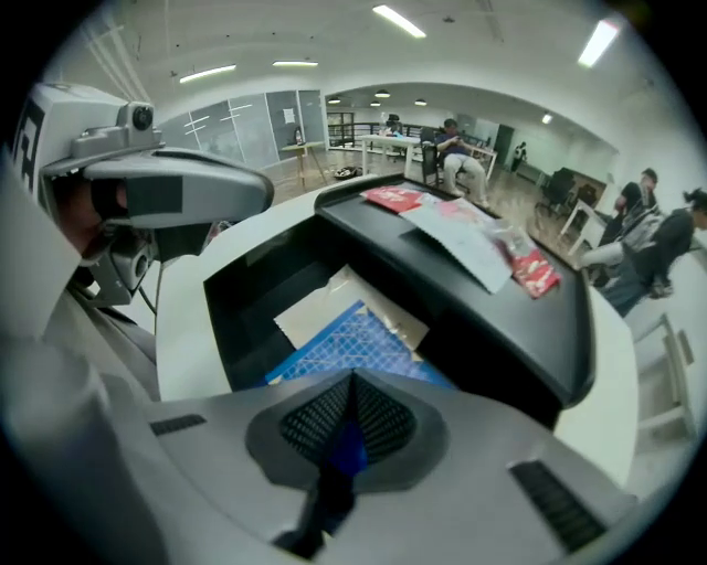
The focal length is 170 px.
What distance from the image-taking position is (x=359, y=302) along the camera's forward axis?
0.474 feet

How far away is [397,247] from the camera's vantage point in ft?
0.359

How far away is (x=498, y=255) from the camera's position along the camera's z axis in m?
0.095

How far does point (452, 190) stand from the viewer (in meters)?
2.114

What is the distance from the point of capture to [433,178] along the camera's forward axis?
2.076 metres

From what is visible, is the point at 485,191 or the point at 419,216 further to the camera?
the point at 485,191

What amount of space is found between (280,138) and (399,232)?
576.8cm

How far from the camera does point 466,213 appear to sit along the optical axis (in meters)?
0.119

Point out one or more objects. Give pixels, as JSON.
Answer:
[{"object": "blue packet", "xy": [344, 348]}]

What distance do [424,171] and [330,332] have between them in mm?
2353

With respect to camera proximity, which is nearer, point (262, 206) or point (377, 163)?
point (262, 206)

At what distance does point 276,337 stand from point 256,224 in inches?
10.04

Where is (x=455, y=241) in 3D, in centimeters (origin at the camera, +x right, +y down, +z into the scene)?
(6.7, -3.0, 10.0)

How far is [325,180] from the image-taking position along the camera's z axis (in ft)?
8.463

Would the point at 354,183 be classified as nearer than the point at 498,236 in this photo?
No

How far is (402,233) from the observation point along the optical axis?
119 millimetres

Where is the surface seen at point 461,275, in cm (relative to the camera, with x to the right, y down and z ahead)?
(6.4, -0.6, 9.1)

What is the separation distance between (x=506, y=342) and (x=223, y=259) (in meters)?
0.334
